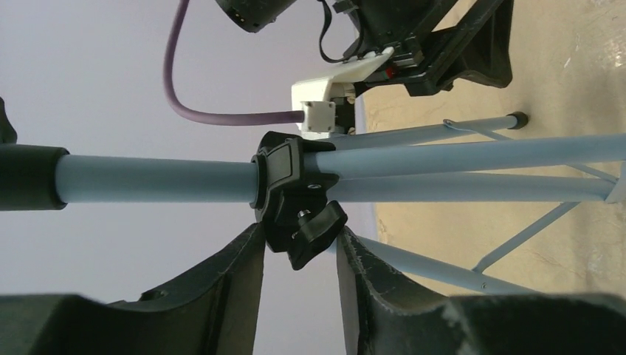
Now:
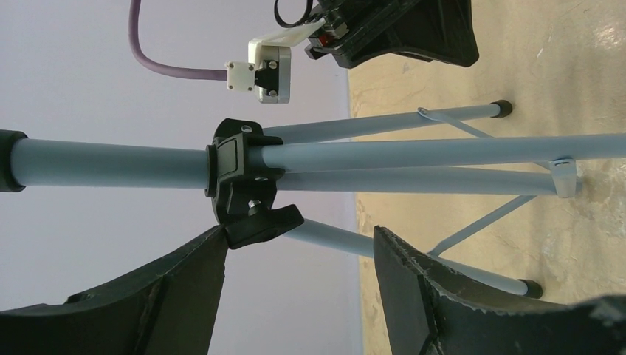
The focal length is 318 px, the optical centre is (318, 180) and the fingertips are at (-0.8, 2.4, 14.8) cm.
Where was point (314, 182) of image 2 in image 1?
[360, 192]
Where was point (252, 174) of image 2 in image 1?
[305, 181]
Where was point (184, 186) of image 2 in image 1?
[229, 199]
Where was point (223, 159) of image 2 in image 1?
[274, 166]
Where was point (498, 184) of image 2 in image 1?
[541, 190]
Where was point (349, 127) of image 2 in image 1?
[385, 139]
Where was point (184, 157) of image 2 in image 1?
[231, 169]
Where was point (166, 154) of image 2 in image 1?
[212, 166]
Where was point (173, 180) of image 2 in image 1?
[219, 192]
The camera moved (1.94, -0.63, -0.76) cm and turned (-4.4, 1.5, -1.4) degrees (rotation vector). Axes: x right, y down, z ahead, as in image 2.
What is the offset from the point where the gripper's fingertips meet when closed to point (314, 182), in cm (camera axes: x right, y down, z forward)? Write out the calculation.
Match in image 1: (360, 192)
Lens distortion: small
With the camera's turn undone = (360, 192) rotated by (4.4, -1.5, 1.4) degrees = (352, 168)
Disparity in x = 352 - 314 = 38 px
Pixels from centre = 352 - 318 = 34 px
Depth = (focal length * move right - pixels from centre * move ahead) / disparity = (318 * 1.94 - 34 * (-0.76)) / 38 = (616.92 - (-25.84)) / 38 = 642.76 / 38 = 16.9 cm
Right of the camera = (x - centre x) * depth / focal length = (314 - 318) * 16.9 / 318 = -0.2 cm
Down from the camera = (y - centre y) * depth / focal length = (182 - 180) * 16.9 / 318 = 0.1 cm
Offset = (right, down, depth) - fingertips = (-0.2, 0.1, 16.9) - (-0.8, 2.4, 14.8) = (0.6, -2.3, 2.1) cm
If I closed now, would that point be between the fingertips? no
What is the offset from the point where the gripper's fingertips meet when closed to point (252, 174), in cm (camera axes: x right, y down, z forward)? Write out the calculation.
Match in image 1: (305, 181)
Lens distortion: small
With the camera's turn undone = (305, 181) rotated by (4.4, -1.5, 1.4) degrees = (297, 156)
Disparity in x = 297 - 252 = 45 px
Pixels from centre = 297 - 318 = -21 px
Depth = (focal length * move right - pixels from centre * move ahead) / disparity = (318 * 1.94 - (-21) * (-0.76)) / 45 = (616.92 - 15.96) / 45 = 600.96 / 45 = 13.4 cm
Right of the camera = (x - centre x) * depth / focal length = (252 - 318) * 13.4 / 318 = -2.8 cm
Down from the camera = (y - centre y) * depth / focal length = (174 - 180) * 13.4 / 318 = -0.3 cm
Offset = (right, down, depth) - fingertips = (-2.8, -0.3, 13.4) - (-0.8, 2.4, 14.8) = (-2.0, -2.7, -1.4) cm
If I closed now, would that point be between the fingertips? no
